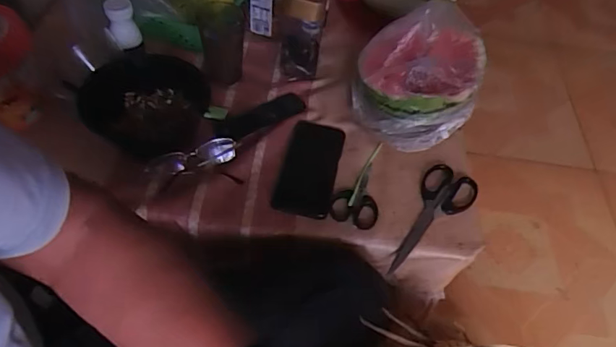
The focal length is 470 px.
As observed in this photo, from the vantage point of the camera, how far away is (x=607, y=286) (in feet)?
3.527

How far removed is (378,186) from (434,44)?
21.0 cm

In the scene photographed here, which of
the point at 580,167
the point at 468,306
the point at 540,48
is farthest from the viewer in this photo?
the point at 540,48

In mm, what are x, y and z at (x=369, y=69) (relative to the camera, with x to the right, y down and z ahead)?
(85, -142, 641)

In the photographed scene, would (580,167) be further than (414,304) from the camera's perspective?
Yes

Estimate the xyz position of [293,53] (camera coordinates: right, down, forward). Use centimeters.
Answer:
(-2.3, -19.8, 77.0)

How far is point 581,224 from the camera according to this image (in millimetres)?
1179

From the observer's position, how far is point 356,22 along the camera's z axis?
0.860 m

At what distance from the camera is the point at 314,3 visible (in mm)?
666

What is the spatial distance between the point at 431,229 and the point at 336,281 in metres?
0.168

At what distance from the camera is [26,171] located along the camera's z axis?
0.301m

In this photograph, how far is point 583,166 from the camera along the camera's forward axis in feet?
4.252

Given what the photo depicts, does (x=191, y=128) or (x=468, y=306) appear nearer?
(x=191, y=128)

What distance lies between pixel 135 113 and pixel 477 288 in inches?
32.22

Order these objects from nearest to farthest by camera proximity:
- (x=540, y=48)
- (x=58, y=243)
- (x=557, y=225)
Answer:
(x=58, y=243), (x=557, y=225), (x=540, y=48)

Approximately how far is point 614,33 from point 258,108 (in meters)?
1.586

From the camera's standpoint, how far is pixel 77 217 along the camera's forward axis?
32.7 cm

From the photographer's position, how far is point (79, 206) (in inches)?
12.99

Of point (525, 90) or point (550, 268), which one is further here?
point (525, 90)

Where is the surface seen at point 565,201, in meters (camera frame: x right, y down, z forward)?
(0.669, 0.072, 1.217)

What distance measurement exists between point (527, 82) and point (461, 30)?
95.5 centimetres

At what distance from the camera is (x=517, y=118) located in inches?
54.55

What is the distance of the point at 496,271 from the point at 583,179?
0.429 meters
